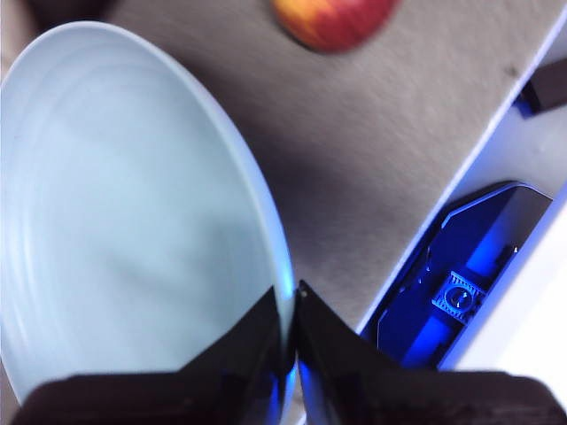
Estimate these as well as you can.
Q: State how much farther from the camera point (516, 368) is than point (133, 85). Use centimeters. A rough figure will do.
A: 6 cm
Q: Please compute the straight-line distance between point (197, 144) and point (133, 85). Use centimeters. A rough figure will do.
A: 4 cm
Q: How much farther off is point (141, 127) than point (296, 292)? Use centimeters. A rough figure will do.
A: 6 cm
Q: Depth of point (554, 382) from the viewer? Use centimeters. A rough figure will do.
A: 23 cm
Q: Guess how far point (197, 144) is from the lens. Use centimeters. A rough figure will do.
A: 16 cm
